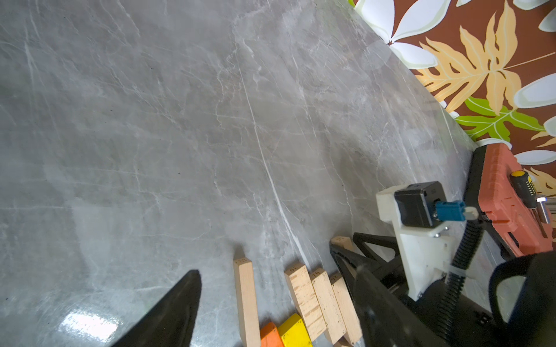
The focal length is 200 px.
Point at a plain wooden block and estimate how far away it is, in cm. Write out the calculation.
Location: (298, 280)
Edge pixels: (295, 305), (316, 298)
Span in pixels = √((316 - 295)² + (305 - 298)²) = 22 px
Actual span ≈ 2.7 cm
Distance from the camera = focal length × actual span / span in pixels = 200 × 2.7 / 22 = 24.5 cm
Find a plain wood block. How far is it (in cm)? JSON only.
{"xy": [250, 333], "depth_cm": 19.0}
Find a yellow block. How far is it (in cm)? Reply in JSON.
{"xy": [294, 335], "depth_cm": 21.6}
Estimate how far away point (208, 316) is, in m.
0.197
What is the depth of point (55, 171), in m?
0.168
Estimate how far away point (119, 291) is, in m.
0.172
